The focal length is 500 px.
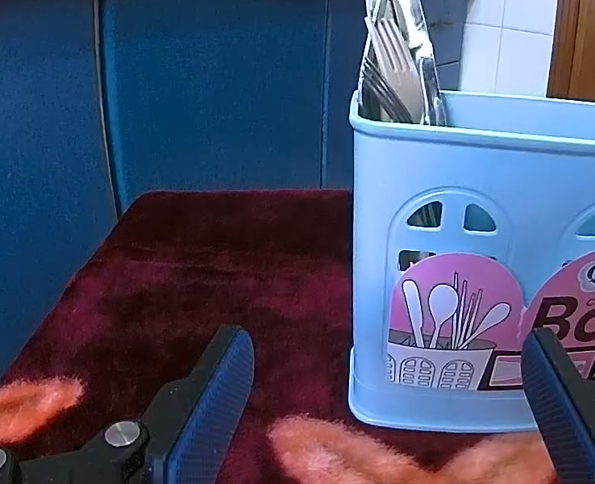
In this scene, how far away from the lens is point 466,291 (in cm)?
17.2

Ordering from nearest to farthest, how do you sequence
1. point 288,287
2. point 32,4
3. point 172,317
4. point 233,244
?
1. point 172,317
2. point 288,287
3. point 233,244
4. point 32,4

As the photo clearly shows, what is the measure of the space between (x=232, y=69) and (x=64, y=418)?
60.3 centimetres

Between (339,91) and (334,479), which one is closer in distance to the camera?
(334,479)

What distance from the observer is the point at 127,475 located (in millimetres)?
73

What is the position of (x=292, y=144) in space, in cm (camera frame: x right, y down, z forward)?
(-1.2, -17.5, 88.8)

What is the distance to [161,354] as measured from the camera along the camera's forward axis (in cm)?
26.1

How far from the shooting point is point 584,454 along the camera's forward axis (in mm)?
67

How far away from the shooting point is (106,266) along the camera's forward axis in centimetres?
34.6

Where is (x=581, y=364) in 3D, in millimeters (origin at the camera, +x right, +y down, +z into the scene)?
(119, 55, 183)

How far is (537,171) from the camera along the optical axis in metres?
0.15

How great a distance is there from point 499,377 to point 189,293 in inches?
7.79

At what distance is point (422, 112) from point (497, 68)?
145.1 cm

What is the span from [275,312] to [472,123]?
0.523 ft

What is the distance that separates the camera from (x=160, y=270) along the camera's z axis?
33.9 cm

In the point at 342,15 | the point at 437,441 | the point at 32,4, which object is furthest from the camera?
the point at 342,15

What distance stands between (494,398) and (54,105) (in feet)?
1.72

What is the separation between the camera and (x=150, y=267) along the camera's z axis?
0.34 metres

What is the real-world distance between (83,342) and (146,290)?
0.06m

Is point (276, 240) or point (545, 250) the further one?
point (276, 240)

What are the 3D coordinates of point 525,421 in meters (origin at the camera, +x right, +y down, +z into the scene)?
(0.101, 0.085, 0.201)

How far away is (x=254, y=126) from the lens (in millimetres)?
793

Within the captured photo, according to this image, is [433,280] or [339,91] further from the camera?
[339,91]
